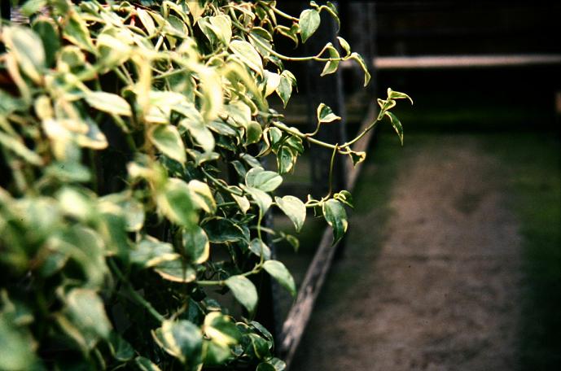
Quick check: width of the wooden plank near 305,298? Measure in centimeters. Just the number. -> 3.7
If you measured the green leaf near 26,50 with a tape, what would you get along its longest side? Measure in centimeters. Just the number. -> 5.6
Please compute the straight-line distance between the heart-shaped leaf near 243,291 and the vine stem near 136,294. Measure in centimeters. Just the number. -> 14.1
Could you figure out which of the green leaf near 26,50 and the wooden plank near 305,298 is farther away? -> wooden plank
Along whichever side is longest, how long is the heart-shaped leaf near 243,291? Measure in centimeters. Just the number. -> 4.5
